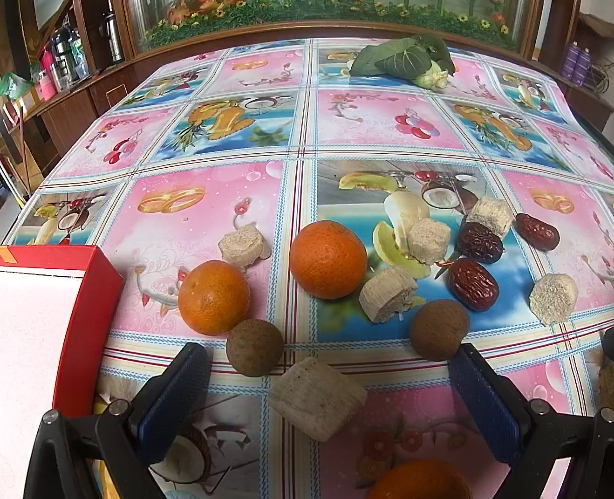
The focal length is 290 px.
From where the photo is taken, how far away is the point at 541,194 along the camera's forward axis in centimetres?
17.1

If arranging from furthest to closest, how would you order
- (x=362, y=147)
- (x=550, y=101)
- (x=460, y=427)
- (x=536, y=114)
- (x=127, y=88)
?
(x=127, y=88), (x=550, y=101), (x=536, y=114), (x=362, y=147), (x=460, y=427)

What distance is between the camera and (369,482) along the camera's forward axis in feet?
0.256

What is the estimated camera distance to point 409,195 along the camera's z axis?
170 mm

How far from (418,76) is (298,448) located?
37.7 centimetres

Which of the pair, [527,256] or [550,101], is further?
[550,101]

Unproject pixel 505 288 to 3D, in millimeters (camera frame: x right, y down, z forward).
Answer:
(105, 20, 125)

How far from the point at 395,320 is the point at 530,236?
10.6cm

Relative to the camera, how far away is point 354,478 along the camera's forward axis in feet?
0.261

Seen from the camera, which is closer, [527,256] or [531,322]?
[531,322]

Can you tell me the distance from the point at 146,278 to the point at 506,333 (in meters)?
0.190

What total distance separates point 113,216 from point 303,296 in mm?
157

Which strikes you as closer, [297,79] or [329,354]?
[329,354]

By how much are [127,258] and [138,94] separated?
0.351 m

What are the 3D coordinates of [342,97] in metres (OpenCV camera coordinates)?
(0.034, -0.162, 0.272)

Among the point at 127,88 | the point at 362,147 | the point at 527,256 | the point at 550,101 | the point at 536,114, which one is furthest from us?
the point at 127,88

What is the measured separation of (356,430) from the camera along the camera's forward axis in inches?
3.62

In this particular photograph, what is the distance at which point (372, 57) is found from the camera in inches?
11.93

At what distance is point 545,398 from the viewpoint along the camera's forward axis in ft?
0.280

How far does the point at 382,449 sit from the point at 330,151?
7.41 inches

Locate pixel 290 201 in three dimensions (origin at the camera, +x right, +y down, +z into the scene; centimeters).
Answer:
(-1.0, -2.9, 17.1)

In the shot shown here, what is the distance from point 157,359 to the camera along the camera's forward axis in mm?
113

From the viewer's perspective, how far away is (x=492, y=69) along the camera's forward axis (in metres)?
0.336
